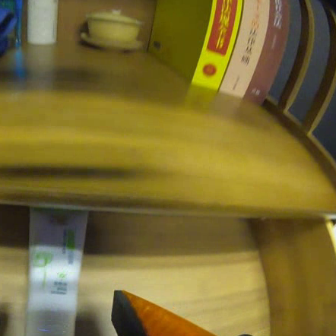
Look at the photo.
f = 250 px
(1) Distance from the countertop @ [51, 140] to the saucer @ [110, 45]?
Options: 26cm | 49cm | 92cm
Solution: 26cm
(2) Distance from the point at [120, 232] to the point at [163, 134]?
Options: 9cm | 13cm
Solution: 13cm
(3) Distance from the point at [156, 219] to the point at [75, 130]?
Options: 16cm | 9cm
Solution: 16cm
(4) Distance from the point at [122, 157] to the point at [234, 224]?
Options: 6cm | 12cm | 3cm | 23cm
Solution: 23cm
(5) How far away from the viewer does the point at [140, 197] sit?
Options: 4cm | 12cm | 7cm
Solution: 12cm
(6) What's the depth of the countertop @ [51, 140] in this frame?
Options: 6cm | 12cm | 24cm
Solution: 12cm
